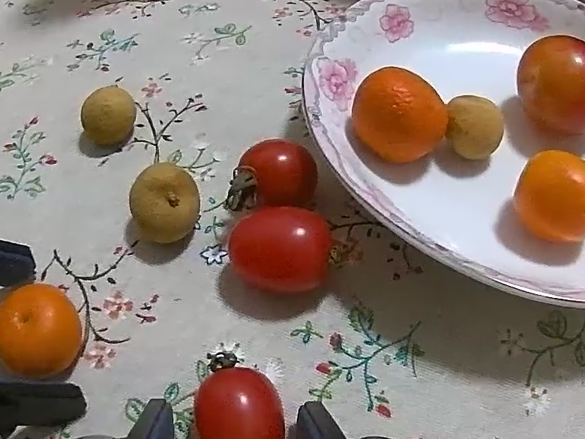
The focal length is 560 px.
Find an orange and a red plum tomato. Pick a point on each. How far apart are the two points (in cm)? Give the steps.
Orange: at (37, 327), depth ≈ 17.2 cm
Red plum tomato: at (240, 425), depth ≈ 13.7 cm
Difference across the image ≈ 6.8 cm
Depth difference = 17.2 − 13.7 = 3.5 cm
Distance = √(difference across the image² + depth difference²) = √(6.8² + 3.5²) = 7.6 cm
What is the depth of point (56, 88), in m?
0.270
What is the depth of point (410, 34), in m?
0.231
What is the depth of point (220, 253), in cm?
20.5
